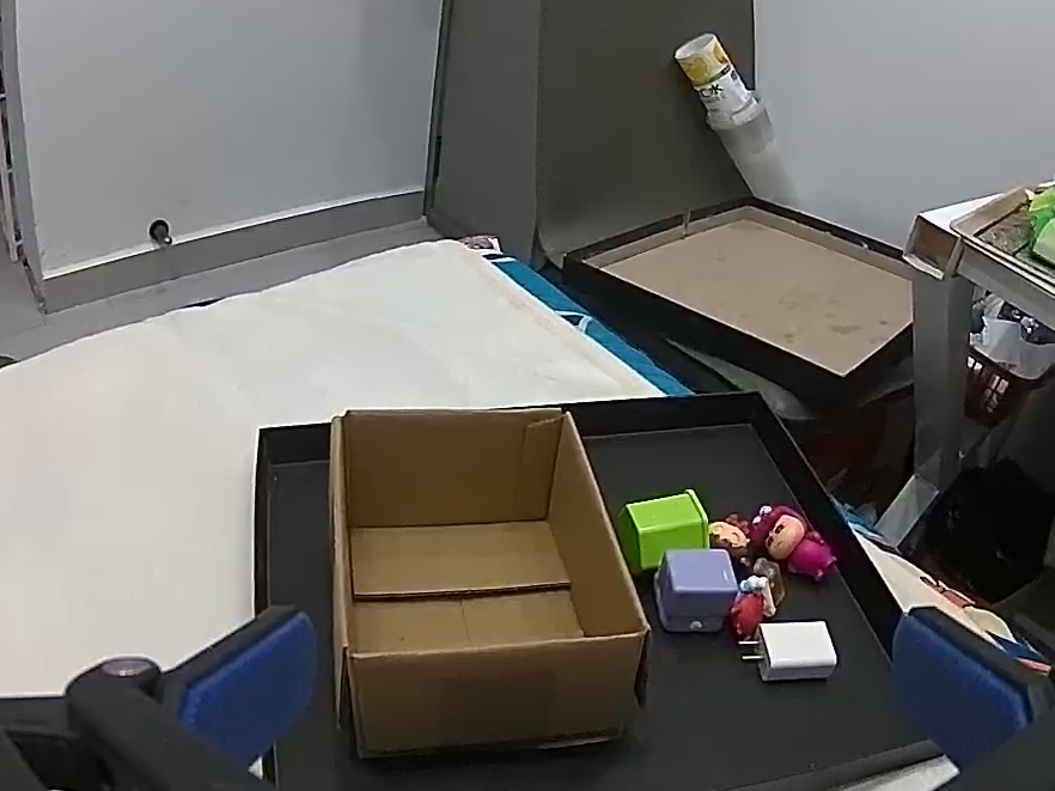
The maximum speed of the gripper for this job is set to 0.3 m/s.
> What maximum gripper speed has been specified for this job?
The specified maximum gripper speed is 0.3 m/s.
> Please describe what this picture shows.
The picture shows an open brown box and several small colourful objects on a black tray, with blue-padded gripper fingers at the lower edges and a white-covered surface behind.
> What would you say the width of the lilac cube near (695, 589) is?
~5.4 cm
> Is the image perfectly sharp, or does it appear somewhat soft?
The image appears somewhat soft, with limited fine detail.
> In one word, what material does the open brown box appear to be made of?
Cardboard
